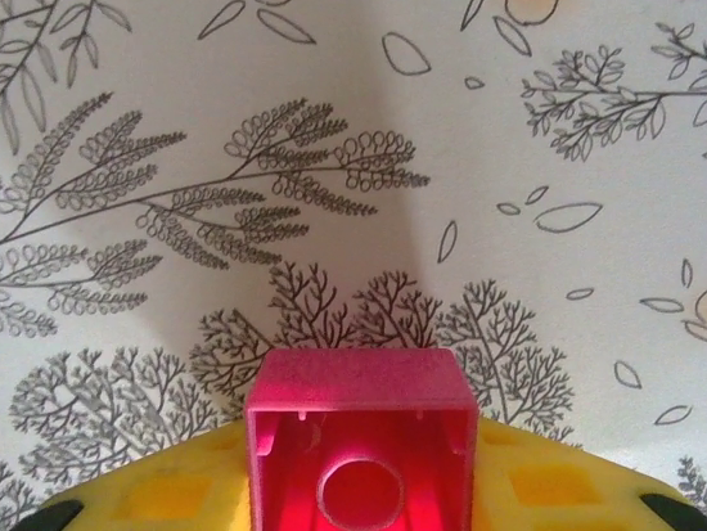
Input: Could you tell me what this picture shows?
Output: A hollow pink toy block is held between two yellow gripper fingers above a pale surface printed with dark drawings of leaves and branches.
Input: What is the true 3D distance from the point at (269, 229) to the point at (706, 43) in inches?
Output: 3.1 inches.
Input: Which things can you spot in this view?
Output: I can see a pink block, two yellow gripper fingers and a pale surface with a botanical print.
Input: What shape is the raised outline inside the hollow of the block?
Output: A circle
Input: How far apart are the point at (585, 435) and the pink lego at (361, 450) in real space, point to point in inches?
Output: 1.9 inches.
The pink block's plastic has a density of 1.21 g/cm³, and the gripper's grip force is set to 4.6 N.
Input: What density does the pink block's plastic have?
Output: The pink block's plastic has a density of 1.21 g/cm³.
